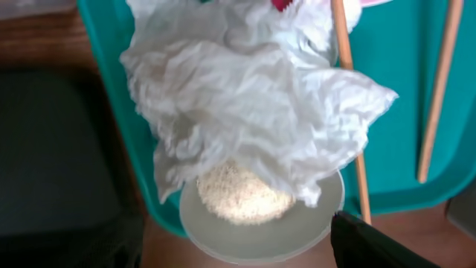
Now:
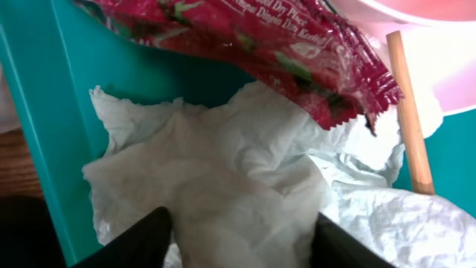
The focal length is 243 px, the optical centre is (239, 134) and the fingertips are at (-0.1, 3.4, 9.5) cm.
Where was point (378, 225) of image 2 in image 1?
[323, 94]
